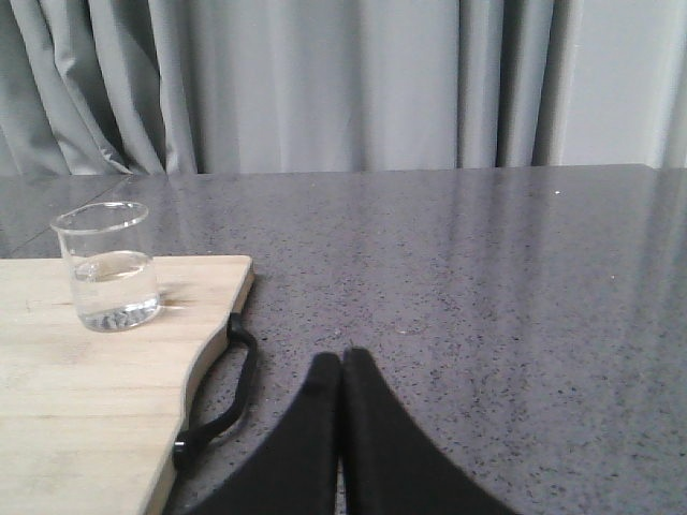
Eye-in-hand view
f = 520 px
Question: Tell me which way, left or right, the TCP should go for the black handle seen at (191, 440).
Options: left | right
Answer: left

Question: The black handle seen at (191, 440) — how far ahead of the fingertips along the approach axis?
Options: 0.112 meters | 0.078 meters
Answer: 0.078 meters

